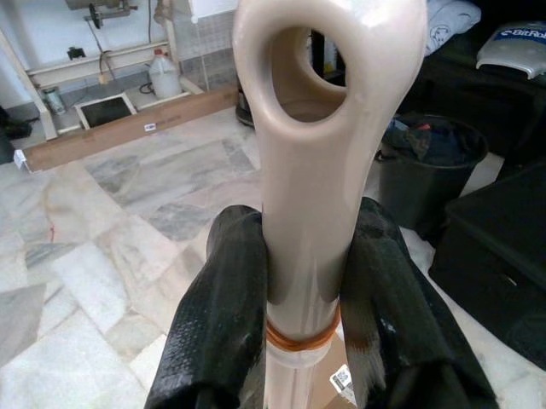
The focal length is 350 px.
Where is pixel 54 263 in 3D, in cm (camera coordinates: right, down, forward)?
(-69.4, 18.7, 108.4)

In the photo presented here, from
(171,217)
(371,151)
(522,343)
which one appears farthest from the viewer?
(171,217)

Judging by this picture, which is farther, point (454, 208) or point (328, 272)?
point (454, 208)

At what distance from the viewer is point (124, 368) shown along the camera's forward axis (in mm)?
824

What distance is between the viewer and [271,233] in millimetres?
77

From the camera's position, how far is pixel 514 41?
0.87m

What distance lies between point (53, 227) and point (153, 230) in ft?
1.22

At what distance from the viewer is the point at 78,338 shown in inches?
35.28

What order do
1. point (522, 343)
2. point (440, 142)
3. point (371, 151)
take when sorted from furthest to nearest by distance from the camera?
point (440, 142), point (522, 343), point (371, 151)

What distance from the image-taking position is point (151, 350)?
84.9 cm

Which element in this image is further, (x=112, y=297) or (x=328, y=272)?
(x=112, y=297)

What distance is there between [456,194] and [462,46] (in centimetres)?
41.2

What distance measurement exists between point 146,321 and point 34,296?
14.67 inches

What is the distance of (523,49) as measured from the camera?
844 mm

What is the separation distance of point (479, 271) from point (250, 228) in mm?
866

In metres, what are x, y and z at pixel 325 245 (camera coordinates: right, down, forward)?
(0.011, 0.009, 0.075)

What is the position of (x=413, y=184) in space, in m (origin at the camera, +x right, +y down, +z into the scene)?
(0.382, -0.055, 0.959)

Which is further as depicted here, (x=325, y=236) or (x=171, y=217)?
(x=171, y=217)

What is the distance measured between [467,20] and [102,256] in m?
1.30

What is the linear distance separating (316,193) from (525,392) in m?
0.93

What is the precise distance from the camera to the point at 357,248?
0.08 metres

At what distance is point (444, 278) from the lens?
2.935 feet

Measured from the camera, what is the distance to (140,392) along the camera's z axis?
0.78 m
